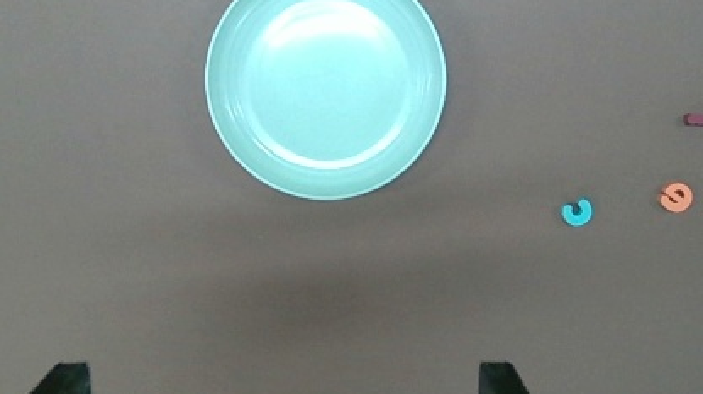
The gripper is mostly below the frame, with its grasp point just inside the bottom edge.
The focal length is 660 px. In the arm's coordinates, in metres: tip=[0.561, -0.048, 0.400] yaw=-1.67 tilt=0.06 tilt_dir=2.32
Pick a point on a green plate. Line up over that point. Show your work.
Green plate: pixel (326, 58)
Going straight down, the gripper lands at: (334, 141)
Offset right in the picture ≈ -0.006 m
Offset up in the picture ≈ 0.071 m
Picture right, in the arm's axes = (cos(yaw), sin(yaw)) = (cos(-1.67), sin(-1.67)) = (-0.099, -0.995)
Picture up, in the arm's axes = (-sin(yaw), cos(yaw)) = (0.995, -0.099)
Move = offset right × picture right + offset up × picture up = -0.006 × (-0.099, -0.995) + 0.071 × (0.995, -0.099) = (0.071, -0.001) m
Target = tip + move = (0.561, -0.048) + (0.071, -0.001) = (0.632, -0.049) m
Length of the move = √(0.071² + (-0.001)²) = 0.071 m
Lined up to begin with (within 0.02 m)? 0.071 ≥ 0.02, so no
